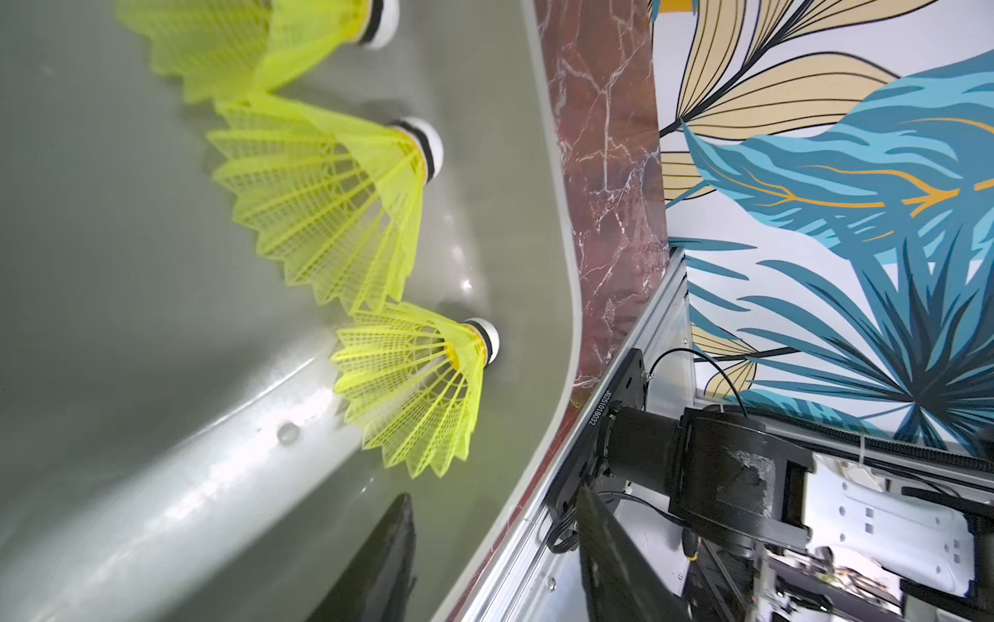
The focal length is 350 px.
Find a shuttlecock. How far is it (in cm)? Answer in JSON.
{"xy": [420, 386], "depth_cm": 17.1}
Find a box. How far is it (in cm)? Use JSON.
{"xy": [134, 324], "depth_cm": 10.1}
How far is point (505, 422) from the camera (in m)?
0.167
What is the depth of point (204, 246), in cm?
11.1
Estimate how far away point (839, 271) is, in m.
0.427
